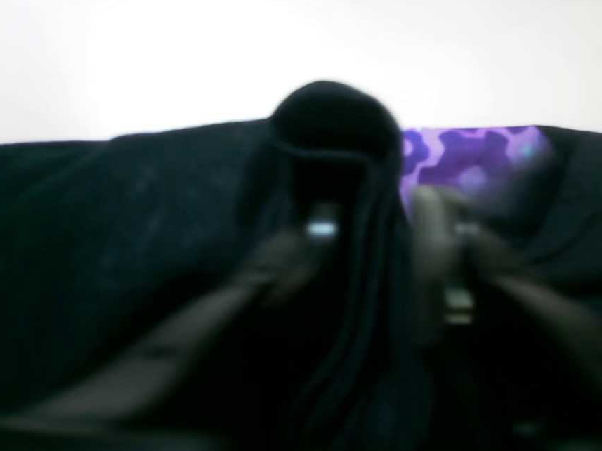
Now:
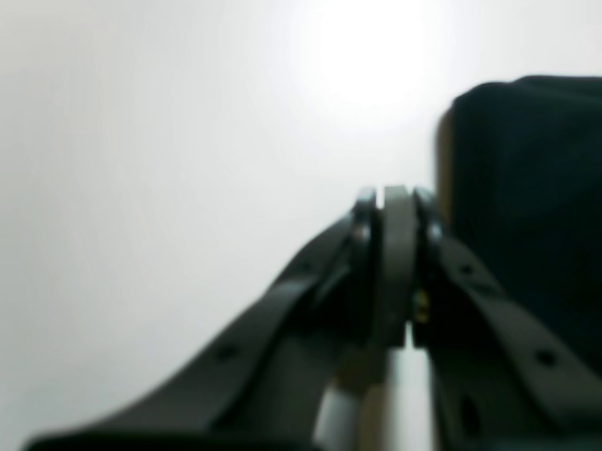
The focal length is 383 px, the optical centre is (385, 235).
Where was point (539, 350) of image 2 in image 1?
on the gripper
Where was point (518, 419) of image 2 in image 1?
on the gripper
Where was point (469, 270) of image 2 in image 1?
on the gripper
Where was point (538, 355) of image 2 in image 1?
on the gripper
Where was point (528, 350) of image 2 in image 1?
on the gripper
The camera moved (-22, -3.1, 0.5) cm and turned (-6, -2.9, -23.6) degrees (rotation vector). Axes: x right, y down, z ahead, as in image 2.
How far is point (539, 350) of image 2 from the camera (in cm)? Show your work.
In image 1: it moves with the camera, so can't triangulate
Estimated depth ≈ 6.5 cm
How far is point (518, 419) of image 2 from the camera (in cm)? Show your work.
In image 1: it moves with the camera, so can't triangulate
Estimated depth ≈ 6.0 cm
